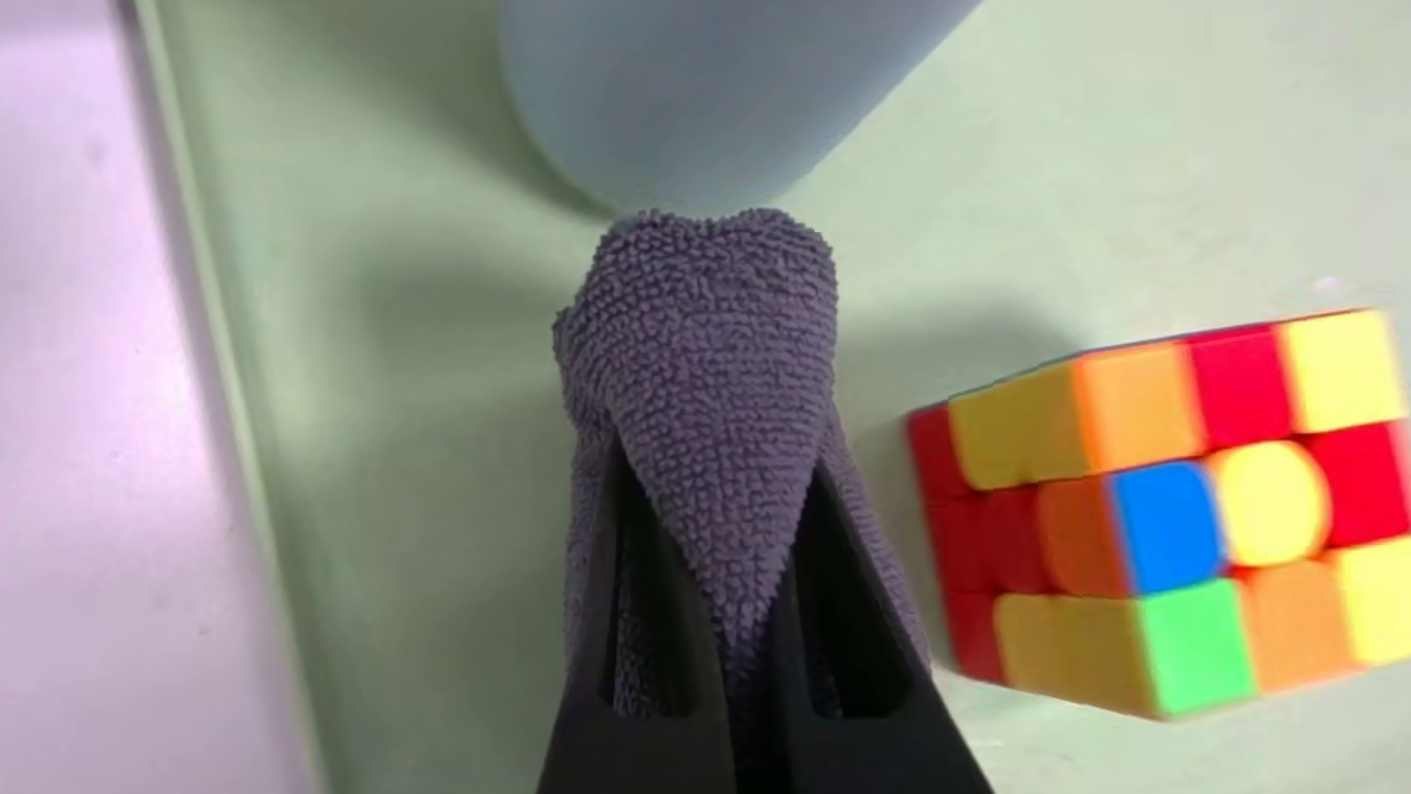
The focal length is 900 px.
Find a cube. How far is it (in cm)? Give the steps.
Pixel: (1185, 545)
Opposite edges: (1139, 344), (1218, 707)
Apparent size = √((1218 − 1139)² + (707 − 344)²) = 371 px
Real size ≈ 5.4 cm
Distance from the camera = focal length × real size ÷ apparent size = 900 × 5.4 ÷ 371 = 13.1 cm
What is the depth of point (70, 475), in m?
0.156
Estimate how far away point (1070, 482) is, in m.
0.140
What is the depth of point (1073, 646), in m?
0.146
